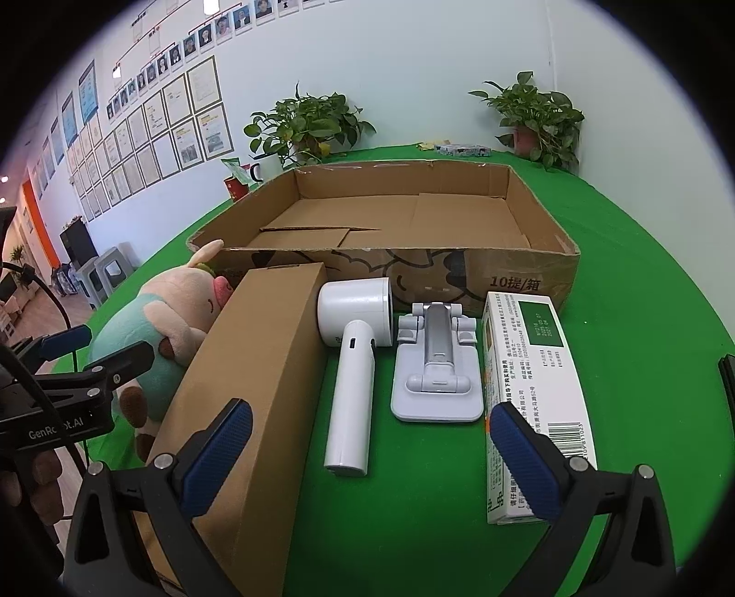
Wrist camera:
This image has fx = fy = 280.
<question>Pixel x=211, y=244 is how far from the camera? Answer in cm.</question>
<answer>25.5cm.</answer>
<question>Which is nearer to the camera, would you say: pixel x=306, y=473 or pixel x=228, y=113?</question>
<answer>Pixel x=306, y=473.</answer>
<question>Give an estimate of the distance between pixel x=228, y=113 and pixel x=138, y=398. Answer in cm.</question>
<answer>163.4cm.</answer>
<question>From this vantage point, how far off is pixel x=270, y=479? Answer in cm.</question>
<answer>12.5cm.</answer>
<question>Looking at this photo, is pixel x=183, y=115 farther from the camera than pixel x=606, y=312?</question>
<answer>Yes.</answer>
